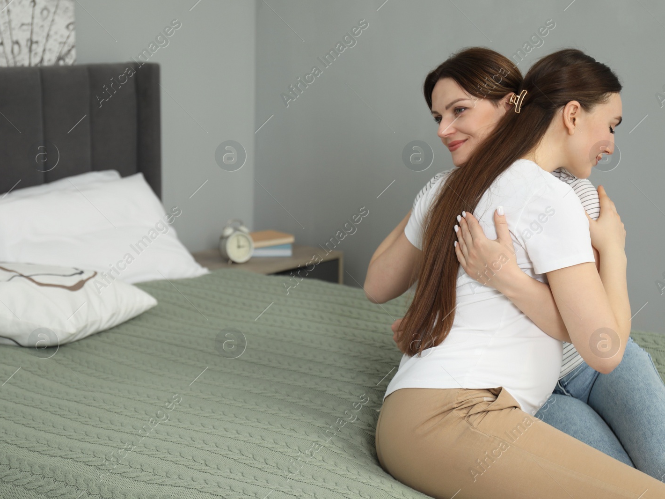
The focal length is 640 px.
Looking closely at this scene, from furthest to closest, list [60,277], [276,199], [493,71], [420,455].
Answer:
[276,199]
[60,277]
[493,71]
[420,455]

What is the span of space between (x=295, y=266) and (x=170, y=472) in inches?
74.0

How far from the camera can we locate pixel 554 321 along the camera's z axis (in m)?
1.04

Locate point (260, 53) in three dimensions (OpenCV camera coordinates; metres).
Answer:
(-0.39, -1.05, 3.42)

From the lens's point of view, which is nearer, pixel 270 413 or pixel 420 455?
pixel 420 455

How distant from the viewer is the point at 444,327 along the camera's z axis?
3.57ft

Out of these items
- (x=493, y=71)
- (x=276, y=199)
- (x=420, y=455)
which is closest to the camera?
(x=420, y=455)

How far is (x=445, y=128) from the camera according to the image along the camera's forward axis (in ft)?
4.33

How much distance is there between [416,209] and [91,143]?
172cm

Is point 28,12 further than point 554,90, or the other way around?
point 28,12

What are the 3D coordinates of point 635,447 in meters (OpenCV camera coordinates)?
(0.54, 0.35, 1.15)

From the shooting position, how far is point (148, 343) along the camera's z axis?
5.62 feet

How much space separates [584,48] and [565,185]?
5.84ft

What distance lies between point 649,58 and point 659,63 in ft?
0.14

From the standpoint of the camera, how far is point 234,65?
333cm

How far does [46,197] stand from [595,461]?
1867 millimetres

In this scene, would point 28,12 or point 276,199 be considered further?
point 276,199

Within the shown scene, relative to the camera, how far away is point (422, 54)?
2924 mm

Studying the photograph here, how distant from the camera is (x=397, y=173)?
10.0ft

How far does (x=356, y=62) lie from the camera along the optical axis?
10.3 ft

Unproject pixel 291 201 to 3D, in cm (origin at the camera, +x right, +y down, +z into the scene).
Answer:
(-22, -26, 348)

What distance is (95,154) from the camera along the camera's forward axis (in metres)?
2.54
